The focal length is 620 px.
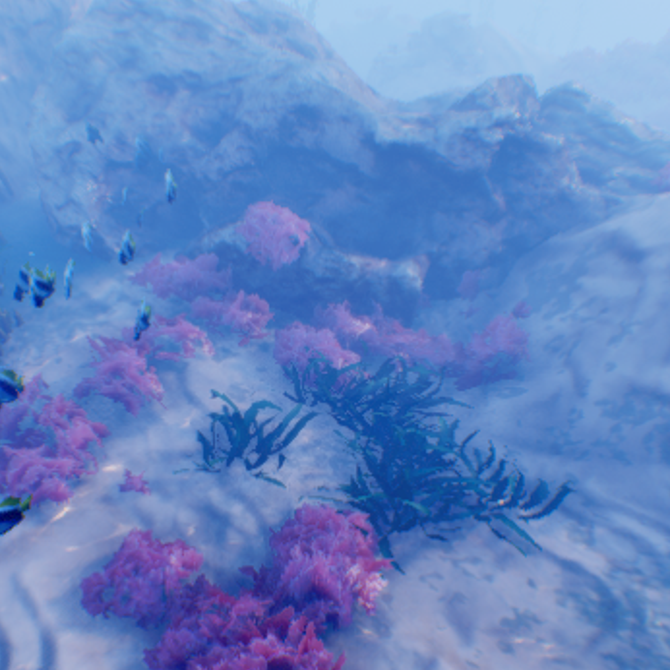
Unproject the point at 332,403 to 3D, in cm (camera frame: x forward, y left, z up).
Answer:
(951, 7, -110)

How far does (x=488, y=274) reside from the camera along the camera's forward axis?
41.4 feet

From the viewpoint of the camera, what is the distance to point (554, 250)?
40.8 ft

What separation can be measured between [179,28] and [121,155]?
382cm

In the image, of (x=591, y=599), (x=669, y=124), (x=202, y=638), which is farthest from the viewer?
(x=669, y=124)

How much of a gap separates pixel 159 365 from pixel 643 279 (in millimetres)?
8014

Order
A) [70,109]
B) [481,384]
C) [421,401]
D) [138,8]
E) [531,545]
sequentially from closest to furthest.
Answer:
[531,545]
[421,401]
[481,384]
[70,109]
[138,8]

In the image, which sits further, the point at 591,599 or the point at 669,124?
the point at 669,124

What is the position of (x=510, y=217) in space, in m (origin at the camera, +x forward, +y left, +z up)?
(12.61, -3.32, 2.18)

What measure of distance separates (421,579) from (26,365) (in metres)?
7.26

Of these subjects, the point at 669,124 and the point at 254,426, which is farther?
the point at 669,124

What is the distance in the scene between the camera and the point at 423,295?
515 inches

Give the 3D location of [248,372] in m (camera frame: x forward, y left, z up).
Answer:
(10.40, 1.49, -0.68)

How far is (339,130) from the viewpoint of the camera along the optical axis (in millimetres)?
13168

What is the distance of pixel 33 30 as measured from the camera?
1641 centimetres

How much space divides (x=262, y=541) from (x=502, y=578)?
2876 mm

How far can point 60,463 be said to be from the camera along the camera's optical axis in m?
7.81

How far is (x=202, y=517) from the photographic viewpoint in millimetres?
7737

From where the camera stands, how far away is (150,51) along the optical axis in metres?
14.7

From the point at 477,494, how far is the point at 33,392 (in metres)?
6.90

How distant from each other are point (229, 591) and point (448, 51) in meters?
30.5

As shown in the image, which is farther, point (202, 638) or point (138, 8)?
point (138, 8)

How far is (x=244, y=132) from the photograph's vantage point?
13323 mm
